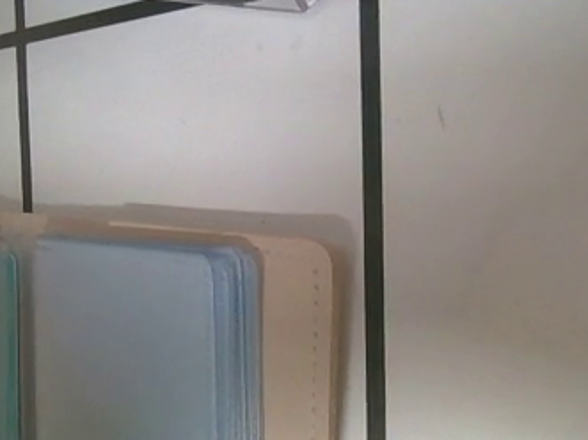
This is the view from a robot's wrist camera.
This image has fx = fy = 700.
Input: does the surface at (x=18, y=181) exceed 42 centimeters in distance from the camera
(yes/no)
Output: no
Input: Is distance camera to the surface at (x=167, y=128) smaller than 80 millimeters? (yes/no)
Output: no
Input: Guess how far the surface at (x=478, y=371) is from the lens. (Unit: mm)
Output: around 120 millimeters
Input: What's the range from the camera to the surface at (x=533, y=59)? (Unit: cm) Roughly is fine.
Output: around 11 centimeters
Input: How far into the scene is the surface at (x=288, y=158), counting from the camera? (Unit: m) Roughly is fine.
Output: around 0.14 meters
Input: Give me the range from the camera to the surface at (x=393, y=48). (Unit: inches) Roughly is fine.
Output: around 5 inches
